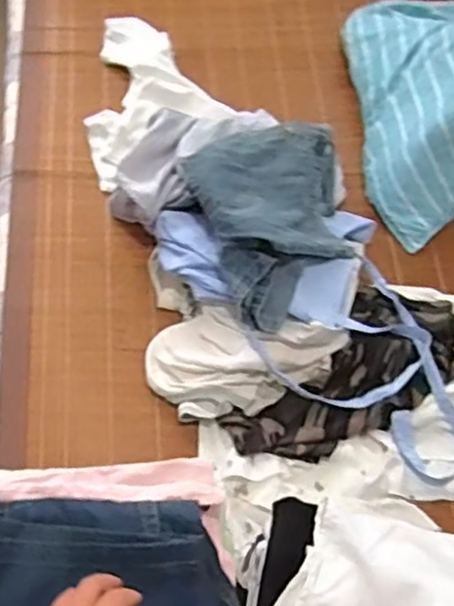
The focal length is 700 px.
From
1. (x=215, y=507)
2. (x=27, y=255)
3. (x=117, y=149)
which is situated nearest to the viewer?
(x=215, y=507)

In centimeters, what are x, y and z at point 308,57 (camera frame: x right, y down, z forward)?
(14.4, -46.1, 143.6)

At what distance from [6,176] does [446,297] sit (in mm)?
732

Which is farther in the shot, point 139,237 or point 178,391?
point 139,237

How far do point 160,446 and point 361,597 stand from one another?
402 millimetres

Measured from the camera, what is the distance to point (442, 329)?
3.610 ft

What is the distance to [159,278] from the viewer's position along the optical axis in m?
1.11

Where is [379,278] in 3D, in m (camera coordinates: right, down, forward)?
(0.229, -0.033, 1.139)

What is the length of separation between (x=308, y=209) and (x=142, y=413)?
0.41m

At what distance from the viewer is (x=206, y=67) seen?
4.575ft

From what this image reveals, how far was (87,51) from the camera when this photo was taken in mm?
1367

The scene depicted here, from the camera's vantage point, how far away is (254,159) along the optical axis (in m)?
1.07

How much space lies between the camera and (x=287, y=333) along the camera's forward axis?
39.27 inches

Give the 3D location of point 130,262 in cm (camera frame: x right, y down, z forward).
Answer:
(-15.8, -6.4, 113.1)

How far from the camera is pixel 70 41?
4.511 feet

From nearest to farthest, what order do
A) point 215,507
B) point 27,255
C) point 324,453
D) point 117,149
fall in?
point 215,507 → point 324,453 → point 27,255 → point 117,149

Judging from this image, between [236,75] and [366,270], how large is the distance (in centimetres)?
49.5

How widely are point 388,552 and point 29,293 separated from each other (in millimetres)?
639

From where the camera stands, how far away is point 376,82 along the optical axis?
1.32 m

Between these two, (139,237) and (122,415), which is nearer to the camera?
(122,415)

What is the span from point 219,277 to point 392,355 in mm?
270

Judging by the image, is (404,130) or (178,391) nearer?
(178,391)

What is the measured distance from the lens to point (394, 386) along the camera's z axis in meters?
1.03
